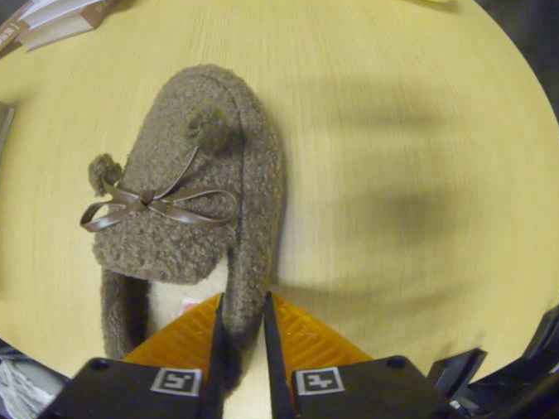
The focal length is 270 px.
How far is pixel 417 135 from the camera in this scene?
0.621 ft

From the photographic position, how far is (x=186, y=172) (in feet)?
0.361

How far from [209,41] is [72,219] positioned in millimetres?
226

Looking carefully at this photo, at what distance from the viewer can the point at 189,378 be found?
64mm

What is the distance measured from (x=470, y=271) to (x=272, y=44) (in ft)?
0.918

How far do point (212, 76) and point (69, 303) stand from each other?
9.37 inches

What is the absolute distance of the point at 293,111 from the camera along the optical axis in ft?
0.630

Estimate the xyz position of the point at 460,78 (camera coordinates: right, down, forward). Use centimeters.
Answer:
(18.9, -14.6, 19.8)

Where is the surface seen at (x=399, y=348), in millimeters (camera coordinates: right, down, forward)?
(94, 122, 167)

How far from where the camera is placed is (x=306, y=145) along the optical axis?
0.188 meters

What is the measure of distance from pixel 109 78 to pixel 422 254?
1.086 feet

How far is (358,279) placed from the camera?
0.175m

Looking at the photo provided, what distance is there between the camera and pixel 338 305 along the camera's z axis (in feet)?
0.566

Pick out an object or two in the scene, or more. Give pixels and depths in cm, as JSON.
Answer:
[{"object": "brown fuzzy shoe", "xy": [193, 192], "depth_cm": 11.0}, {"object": "round wooden table", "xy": [419, 93], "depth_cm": 19.5}]

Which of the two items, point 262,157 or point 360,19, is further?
point 360,19

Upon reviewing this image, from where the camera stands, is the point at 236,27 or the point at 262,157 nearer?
the point at 262,157

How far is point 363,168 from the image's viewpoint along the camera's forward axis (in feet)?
0.609
